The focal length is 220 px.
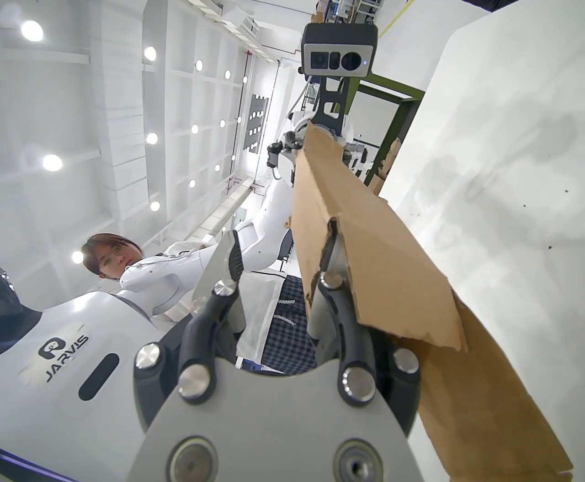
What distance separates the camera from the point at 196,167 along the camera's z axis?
5.424 metres

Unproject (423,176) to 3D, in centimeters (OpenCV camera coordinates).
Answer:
(25.7, -10.8, 39.8)

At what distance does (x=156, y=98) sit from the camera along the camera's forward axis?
3.908 m

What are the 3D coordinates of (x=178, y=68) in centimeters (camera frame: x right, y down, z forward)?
(-212.0, -325.5, 405.1)

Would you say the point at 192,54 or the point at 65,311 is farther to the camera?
the point at 192,54

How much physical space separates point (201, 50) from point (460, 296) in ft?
19.768

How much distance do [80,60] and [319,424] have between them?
4793 mm

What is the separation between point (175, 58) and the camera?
12.804 feet

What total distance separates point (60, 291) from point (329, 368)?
16.202 feet

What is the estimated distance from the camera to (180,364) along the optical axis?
0.204 feet

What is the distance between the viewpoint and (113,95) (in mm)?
3281

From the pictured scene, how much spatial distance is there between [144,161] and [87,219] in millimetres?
1448

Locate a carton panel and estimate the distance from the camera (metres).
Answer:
[366, 256], 0.088 metres

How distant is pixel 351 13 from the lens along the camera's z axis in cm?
326.4

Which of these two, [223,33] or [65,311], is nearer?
[65,311]

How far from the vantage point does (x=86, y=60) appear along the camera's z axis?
285.9 centimetres

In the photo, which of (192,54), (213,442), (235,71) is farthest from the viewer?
(235,71)

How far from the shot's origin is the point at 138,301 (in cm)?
46.8
